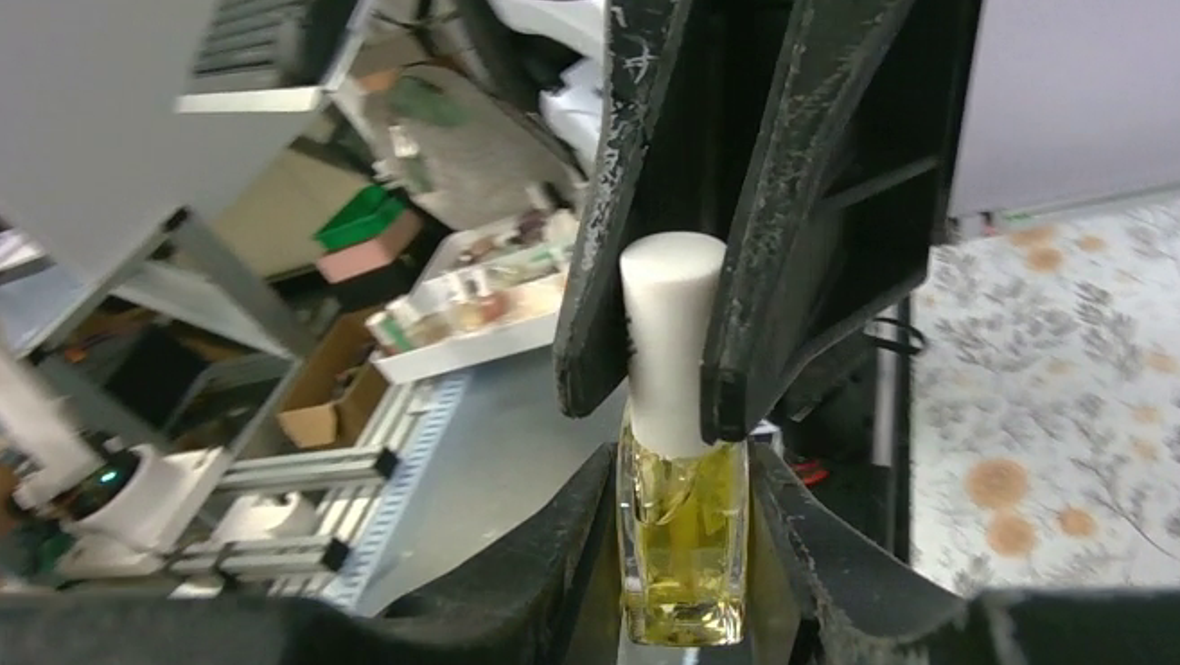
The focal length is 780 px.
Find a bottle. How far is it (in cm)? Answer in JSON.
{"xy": [685, 502], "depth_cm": 11.8}
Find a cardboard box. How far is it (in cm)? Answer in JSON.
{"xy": [320, 419], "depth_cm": 208.1}
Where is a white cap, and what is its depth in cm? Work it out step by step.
Position in the image: (669, 263)
Edges: (657, 453), (674, 232)
Size in the image = √((674 − 657)² + (453 − 232)²) = 222 px
True size ≈ 3.2 cm
Distance from the camera = focal length × true size / size in the image = 780 × 3.2 / 222 = 11.2 cm
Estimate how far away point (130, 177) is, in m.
1.910
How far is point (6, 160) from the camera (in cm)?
170.2
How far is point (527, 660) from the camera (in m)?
0.057
